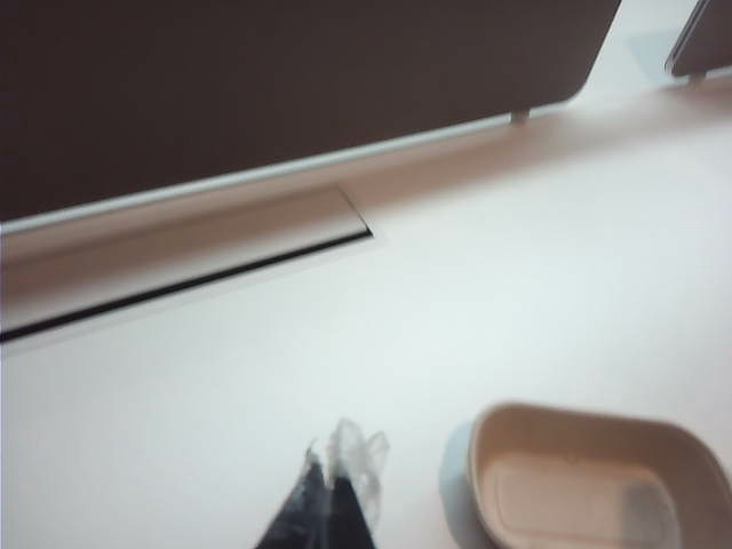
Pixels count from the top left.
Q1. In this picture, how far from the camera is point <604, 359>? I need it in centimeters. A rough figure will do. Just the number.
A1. 49

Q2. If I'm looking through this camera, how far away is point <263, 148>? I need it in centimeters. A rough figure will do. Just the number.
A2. 56

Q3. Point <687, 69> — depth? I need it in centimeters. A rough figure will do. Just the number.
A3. 88

